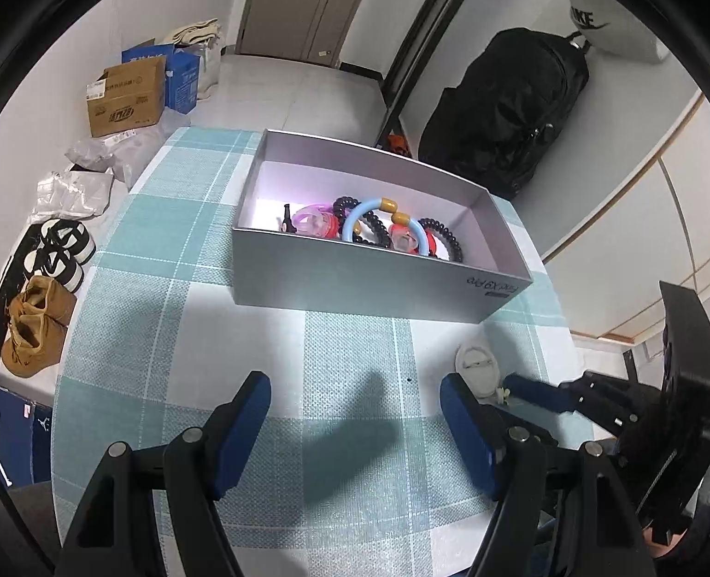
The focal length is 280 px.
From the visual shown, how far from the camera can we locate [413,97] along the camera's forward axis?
109.0cm

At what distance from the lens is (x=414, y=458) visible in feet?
0.45

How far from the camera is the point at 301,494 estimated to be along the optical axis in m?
0.11

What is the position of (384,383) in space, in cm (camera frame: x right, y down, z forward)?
(1.7, 5.5, 15.9)

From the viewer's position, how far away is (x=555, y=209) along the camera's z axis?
408 mm

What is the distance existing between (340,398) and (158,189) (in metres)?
0.21

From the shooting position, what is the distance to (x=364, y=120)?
131.1 cm

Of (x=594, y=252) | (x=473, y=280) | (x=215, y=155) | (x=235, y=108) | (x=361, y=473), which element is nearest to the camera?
(x=361, y=473)

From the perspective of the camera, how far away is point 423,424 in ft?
0.50

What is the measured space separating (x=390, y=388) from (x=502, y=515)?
0.391 feet

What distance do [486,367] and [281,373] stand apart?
0.14 meters

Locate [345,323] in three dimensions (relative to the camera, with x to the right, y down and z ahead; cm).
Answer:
(-0.6, 2.1, 17.3)

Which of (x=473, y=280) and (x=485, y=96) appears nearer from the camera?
(x=473, y=280)

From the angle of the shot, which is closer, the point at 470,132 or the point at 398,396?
the point at 398,396

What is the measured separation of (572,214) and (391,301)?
43.1cm

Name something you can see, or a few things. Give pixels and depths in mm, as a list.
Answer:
- black backpack (507,117): 365 mm
- silver box (355,279): 145 mm
- white round pin badge (478,366): 184 mm

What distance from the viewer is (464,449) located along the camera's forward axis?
7.9 centimetres

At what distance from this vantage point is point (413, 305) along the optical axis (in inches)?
6.88
